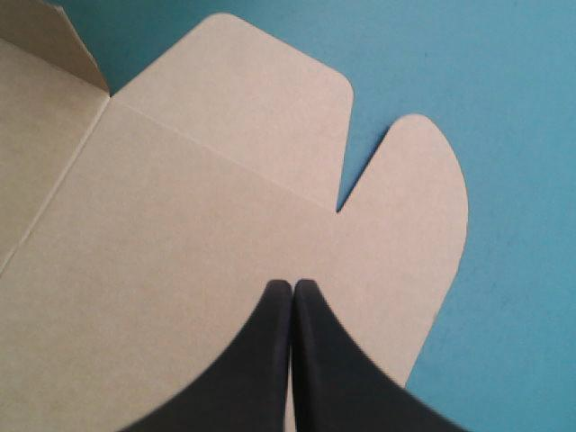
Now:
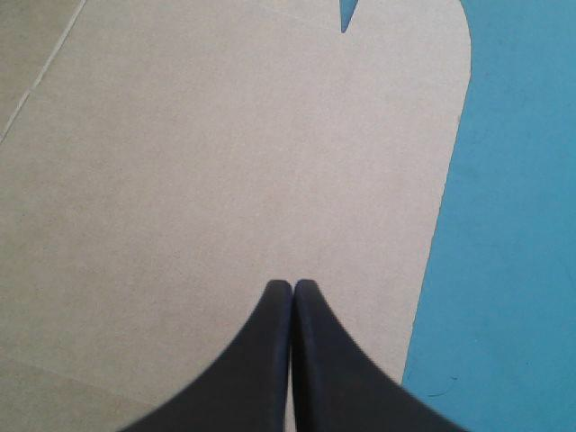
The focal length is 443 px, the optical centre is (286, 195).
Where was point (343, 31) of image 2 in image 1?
[337, 211]
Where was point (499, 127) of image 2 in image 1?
[472, 329]
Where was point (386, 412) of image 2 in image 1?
on the gripper
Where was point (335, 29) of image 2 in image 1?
[330, 207]
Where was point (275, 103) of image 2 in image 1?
[258, 283]
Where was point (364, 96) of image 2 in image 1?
[345, 284]
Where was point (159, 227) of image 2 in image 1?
[131, 404]
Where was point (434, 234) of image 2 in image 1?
out of view
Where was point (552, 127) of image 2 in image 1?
[525, 334]
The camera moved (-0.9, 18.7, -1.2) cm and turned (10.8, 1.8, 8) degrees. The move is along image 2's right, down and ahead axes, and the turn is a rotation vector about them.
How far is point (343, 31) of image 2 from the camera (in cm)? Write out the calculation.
Match in image 1: (337, 211)
Lens distortion: small
Without the rotation = (337, 211) rotated by (-10.8, -1.8, -8) degrees = (332, 289)
Parallax in y = 289 - 31 = 258 px
Pixels from centre = 289 - 195 = 94 px
Depth = (focal length * move down - pixels from centre * move ahead) / parallax = (443 * 18.7 - 94 * (-1.2)) / 258 = (8284.1 - (-112.8)) / 258 = 8396.9 / 258 = 32.5 cm
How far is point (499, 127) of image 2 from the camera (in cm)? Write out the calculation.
Match in image 1: (472, 329)
Lens distortion: small
Without the rotation = (472, 329) rotated by (-10.8, -1.8, -8) degrees = (492, 395)
Parallax in y = 395 - 127 = 268 px
Pixels from centre = 395 - 195 = 200 px
Depth = (focal length * move down - pixels from centre * move ahead) / parallax = (443 * 18.7 - 200 * (-1.2)) / 268 = (8284.1 - (-240)) / 268 = 8524.1 / 268 = 31.8 cm
